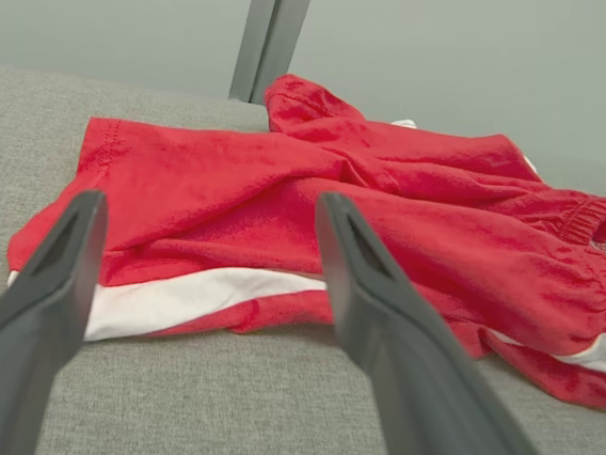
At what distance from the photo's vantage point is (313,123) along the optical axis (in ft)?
1.19

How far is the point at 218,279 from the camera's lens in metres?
0.23

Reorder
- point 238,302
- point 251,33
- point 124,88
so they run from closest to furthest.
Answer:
point 238,302 < point 124,88 < point 251,33

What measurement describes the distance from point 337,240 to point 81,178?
0.21 m

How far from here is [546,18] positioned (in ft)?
2.59

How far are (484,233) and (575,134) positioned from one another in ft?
2.53

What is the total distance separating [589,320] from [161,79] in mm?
586

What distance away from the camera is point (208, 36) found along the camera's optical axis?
26.35 inches

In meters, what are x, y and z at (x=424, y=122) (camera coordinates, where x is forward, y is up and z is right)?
(0.849, 0.167, 0.187)

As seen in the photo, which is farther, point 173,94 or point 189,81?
point 189,81

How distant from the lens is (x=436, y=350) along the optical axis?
0.248ft

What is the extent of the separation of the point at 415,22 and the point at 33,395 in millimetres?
767

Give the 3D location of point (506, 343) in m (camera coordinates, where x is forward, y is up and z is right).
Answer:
(0.267, -0.052, 0.092)

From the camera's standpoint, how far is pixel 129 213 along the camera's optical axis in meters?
0.25

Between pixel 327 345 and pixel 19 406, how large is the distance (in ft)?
0.63

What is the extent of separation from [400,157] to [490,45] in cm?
55.1

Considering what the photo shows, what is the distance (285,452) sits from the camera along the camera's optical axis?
0.20 meters

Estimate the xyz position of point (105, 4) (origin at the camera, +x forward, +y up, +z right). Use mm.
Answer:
(604, 284, -246)

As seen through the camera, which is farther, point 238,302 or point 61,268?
point 238,302

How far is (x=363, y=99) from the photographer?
0.80m

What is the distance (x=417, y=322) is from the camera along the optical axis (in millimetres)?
79

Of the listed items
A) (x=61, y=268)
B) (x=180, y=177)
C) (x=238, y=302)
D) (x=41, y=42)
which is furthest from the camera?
(x=41, y=42)

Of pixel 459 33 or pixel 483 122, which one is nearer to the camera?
pixel 459 33
